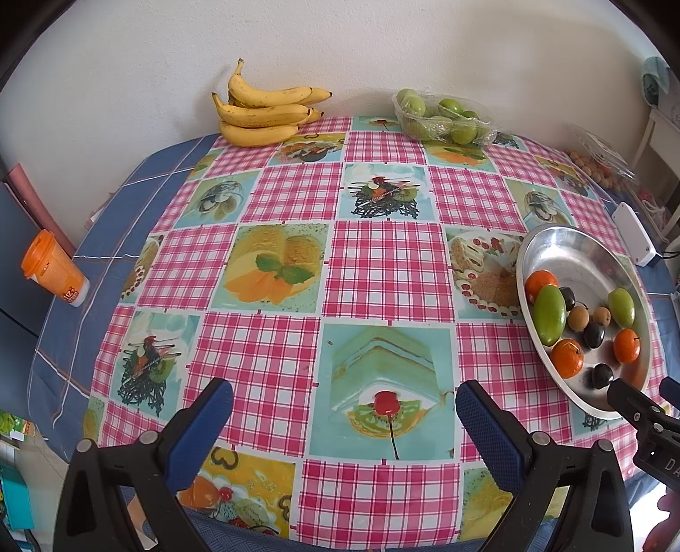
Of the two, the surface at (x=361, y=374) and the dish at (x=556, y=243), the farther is the dish at (x=556, y=243).
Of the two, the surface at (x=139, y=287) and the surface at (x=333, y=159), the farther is the surface at (x=333, y=159).
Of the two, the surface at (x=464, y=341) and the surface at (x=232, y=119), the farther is the surface at (x=232, y=119).
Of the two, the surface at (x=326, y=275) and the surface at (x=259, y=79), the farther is the surface at (x=259, y=79).
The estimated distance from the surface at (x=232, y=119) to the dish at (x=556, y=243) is 56.7 cm.
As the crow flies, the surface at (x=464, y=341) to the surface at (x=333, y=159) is 32.3 cm.
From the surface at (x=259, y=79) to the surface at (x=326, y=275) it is 47.8 cm.
